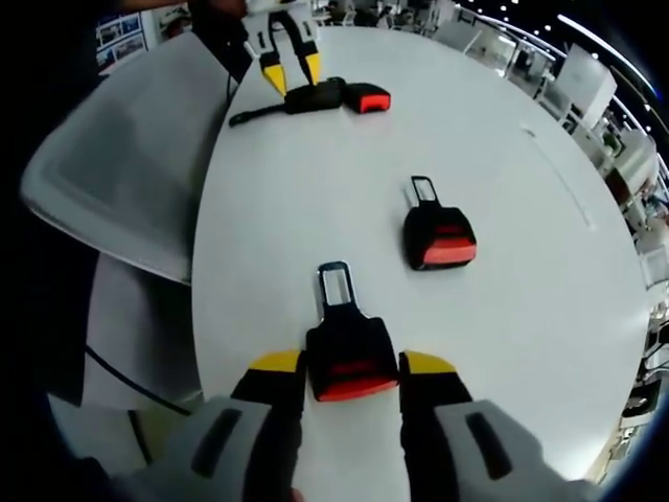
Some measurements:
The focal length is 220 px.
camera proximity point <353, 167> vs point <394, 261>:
point <394, 261>
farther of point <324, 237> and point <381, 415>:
point <324, 237>
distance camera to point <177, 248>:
16.4 centimetres
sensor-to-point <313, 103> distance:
24.0 centimetres
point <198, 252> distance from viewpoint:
16.4 centimetres
